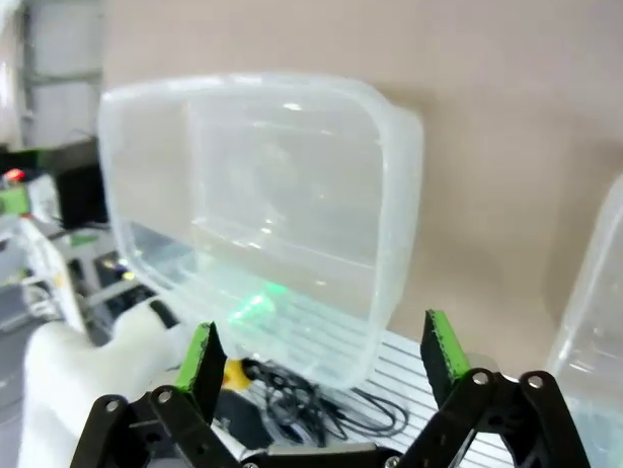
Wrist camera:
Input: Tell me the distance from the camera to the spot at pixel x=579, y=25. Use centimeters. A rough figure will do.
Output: 16
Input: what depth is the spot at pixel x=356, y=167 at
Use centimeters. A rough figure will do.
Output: 30
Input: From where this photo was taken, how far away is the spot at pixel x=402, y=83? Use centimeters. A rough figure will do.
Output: 25
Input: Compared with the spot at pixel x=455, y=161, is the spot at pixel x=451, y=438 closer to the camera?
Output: Yes.
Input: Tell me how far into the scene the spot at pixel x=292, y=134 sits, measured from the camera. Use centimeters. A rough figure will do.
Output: 32
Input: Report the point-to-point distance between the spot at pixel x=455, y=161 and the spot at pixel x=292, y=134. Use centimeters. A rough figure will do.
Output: 15
